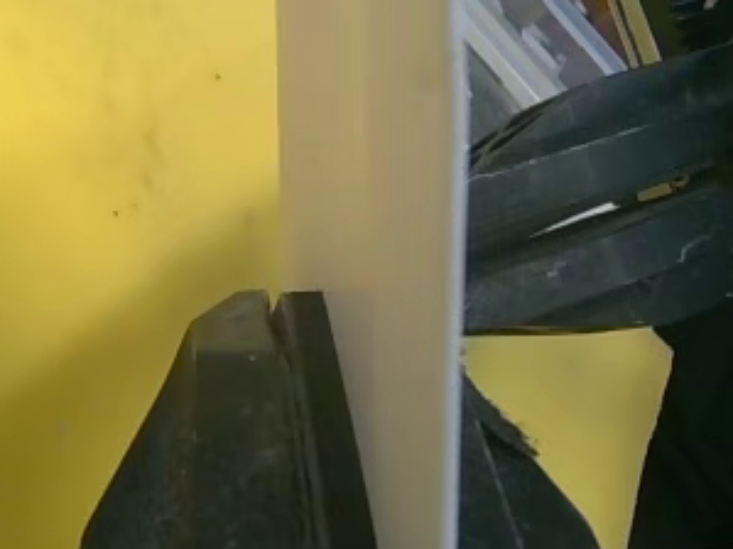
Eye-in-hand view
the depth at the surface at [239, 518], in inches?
Roughly 2.4 inches from the viewpoint.

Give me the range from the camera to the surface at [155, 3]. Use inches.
The surface at [155, 3] sits about 10.6 inches away.

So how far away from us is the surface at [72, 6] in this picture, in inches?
The camera is 9.3 inches from the surface at [72, 6].

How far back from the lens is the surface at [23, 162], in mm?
Approximately 190 millimetres.

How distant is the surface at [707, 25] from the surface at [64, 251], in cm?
Close to 12.0 centimetres.

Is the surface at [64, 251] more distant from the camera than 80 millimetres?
Yes.

